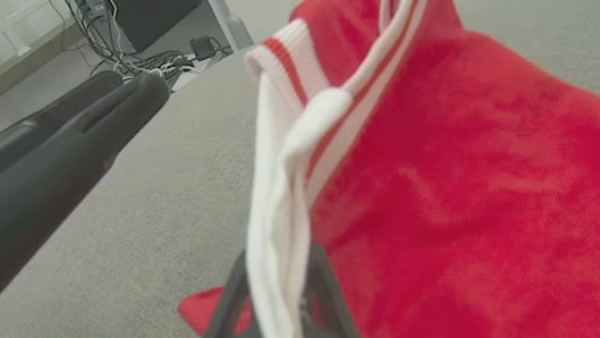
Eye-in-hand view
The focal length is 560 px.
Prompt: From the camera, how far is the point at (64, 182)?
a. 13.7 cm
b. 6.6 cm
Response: a

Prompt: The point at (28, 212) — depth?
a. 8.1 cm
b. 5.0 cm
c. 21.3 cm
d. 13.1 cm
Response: d

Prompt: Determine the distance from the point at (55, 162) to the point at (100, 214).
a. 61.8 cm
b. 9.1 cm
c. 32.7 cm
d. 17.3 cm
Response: c

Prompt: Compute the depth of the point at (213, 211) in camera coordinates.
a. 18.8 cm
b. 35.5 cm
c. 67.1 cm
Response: b

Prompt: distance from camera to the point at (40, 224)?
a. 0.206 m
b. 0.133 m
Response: b

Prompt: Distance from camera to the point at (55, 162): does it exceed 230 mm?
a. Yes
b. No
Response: b

